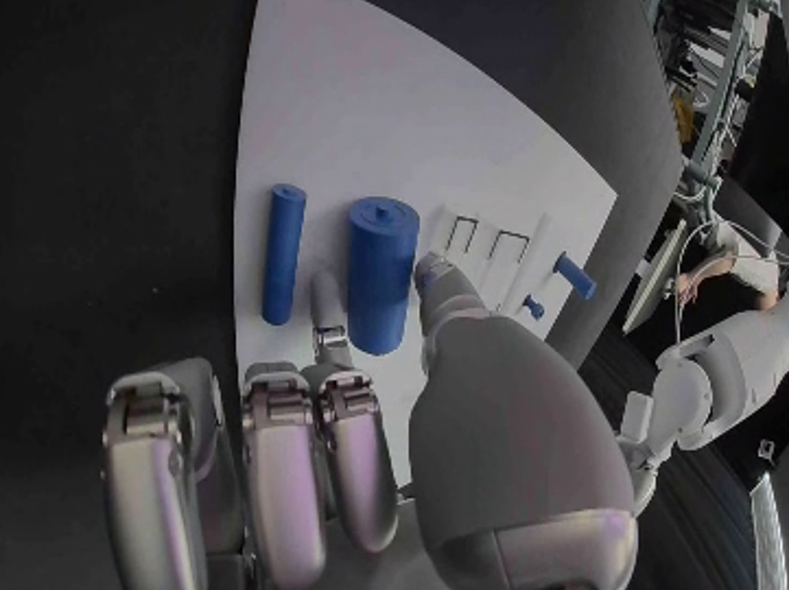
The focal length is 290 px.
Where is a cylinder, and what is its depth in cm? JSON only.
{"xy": [287, 202], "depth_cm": 10.3}
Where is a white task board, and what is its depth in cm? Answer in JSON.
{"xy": [346, 99], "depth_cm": 10.7}
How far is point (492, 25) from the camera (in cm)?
11.9
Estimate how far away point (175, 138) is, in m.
0.080
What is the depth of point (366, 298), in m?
0.135
